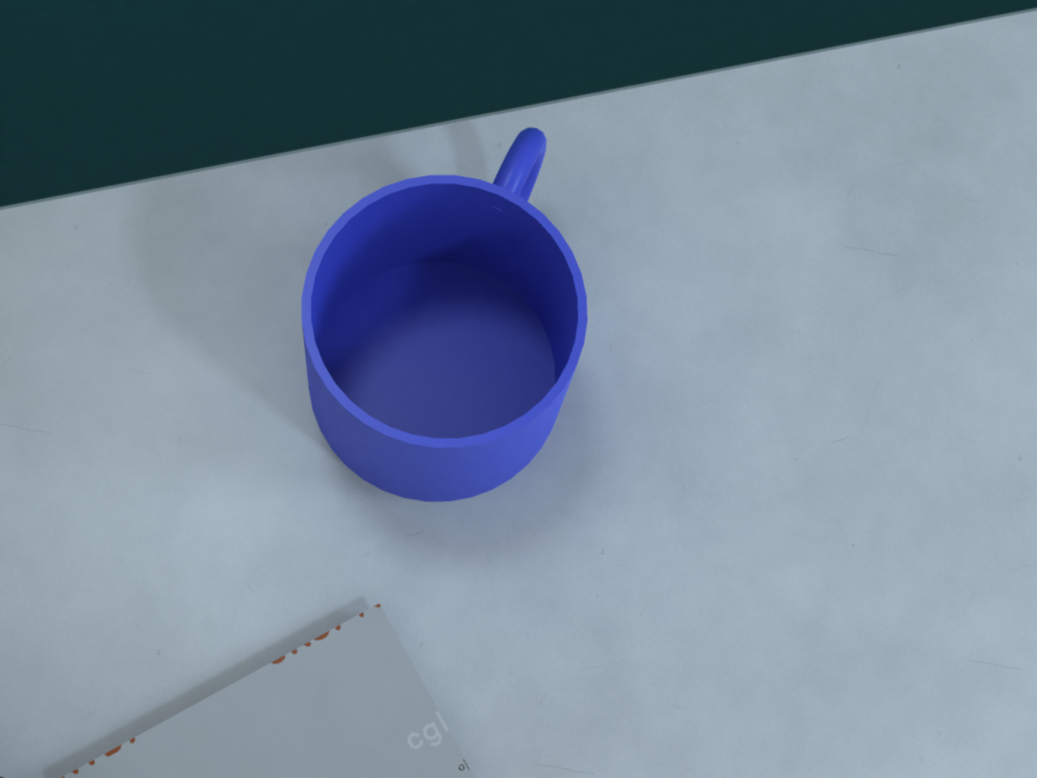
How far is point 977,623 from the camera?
27.10 inches

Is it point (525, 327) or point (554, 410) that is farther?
point (525, 327)

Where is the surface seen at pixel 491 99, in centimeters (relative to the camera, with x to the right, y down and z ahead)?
(-2.3, -24.4, 163.4)

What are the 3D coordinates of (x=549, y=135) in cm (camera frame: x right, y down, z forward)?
(1.2, -9.5, 72.5)

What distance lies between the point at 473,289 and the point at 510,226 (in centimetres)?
5.7

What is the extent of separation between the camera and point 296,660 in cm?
65.7

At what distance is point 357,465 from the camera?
0.671 metres

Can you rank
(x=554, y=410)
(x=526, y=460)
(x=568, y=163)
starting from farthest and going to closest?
(x=568, y=163) > (x=526, y=460) > (x=554, y=410)

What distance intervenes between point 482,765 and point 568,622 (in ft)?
0.189

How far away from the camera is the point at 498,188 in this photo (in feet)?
2.069

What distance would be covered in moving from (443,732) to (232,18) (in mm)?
838

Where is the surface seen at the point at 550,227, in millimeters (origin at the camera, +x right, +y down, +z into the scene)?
(10, -52, 628)

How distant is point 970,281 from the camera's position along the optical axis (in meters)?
0.723

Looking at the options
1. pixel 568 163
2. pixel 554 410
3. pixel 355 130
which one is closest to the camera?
pixel 554 410

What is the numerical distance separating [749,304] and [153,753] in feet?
0.873

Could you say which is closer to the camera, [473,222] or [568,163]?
[473,222]

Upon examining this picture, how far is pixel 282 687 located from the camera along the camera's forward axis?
654 mm

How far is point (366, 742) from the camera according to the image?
2.138ft

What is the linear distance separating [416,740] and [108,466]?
14.5cm

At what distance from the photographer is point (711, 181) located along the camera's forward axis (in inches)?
28.55

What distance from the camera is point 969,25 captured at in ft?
2.463

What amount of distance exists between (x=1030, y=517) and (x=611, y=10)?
0.896 m

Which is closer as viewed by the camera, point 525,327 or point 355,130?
point 525,327
